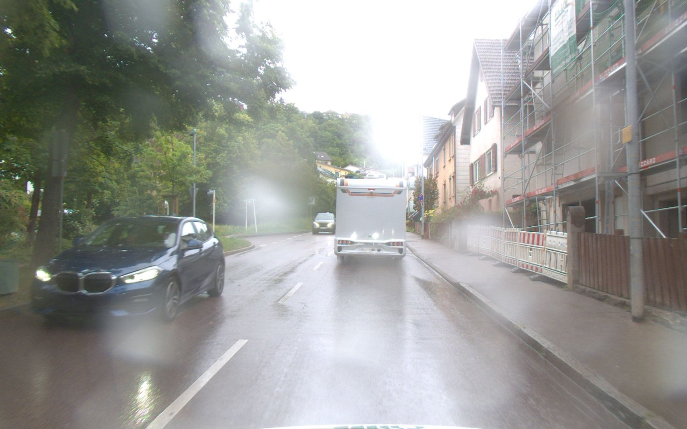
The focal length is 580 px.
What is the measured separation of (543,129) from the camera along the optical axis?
18790mm

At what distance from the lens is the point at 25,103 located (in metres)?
14.1

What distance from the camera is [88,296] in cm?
775

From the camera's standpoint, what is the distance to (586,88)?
47.6 ft

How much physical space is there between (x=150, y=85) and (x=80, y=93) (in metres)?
1.92

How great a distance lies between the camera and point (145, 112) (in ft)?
49.6

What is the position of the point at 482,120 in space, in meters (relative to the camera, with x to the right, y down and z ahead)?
(7.31, -4.74, 31.69)

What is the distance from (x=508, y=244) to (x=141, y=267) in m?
11.9

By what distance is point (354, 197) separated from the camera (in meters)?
17.6

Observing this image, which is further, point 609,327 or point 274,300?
point 274,300

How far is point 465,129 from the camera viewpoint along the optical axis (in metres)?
35.1

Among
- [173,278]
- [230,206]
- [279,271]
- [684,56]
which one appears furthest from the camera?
[230,206]

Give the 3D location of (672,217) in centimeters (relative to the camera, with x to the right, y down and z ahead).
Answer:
(870, 16, 1552)

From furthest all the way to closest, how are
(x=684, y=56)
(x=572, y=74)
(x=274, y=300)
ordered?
(x=572, y=74) > (x=684, y=56) > (x=274, y=300)

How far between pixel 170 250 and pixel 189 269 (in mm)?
564

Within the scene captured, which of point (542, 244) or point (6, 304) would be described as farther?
point (542, 244)

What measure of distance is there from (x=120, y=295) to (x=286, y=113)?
789 cm

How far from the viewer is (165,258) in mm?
8113

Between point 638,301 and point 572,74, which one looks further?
point 572,74

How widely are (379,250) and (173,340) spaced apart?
1097cm

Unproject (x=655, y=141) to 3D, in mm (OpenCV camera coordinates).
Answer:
(8106, -1757, 15294)

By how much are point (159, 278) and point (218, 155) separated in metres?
52.7

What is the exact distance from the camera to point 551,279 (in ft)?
42.5
